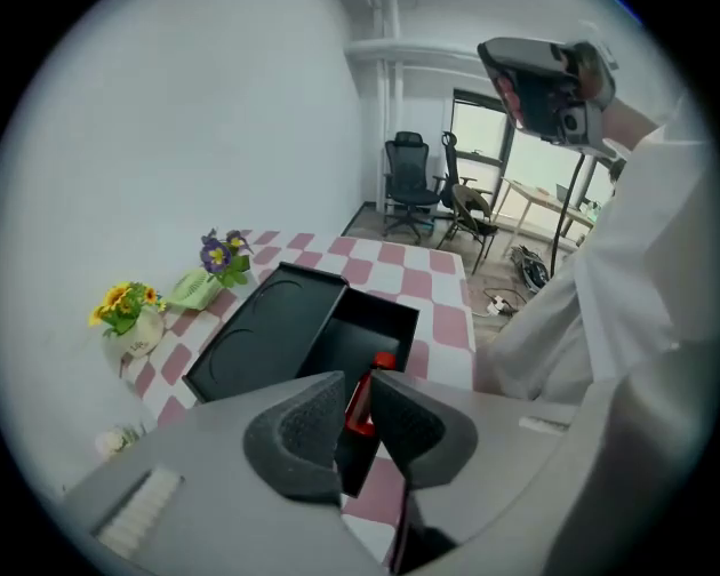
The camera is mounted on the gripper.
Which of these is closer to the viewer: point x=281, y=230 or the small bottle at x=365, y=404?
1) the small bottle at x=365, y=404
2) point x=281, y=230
1
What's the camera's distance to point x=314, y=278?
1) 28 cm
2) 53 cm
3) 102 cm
1
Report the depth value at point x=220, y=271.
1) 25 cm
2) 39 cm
1
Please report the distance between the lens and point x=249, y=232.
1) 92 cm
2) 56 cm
2
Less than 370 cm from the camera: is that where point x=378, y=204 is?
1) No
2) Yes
2
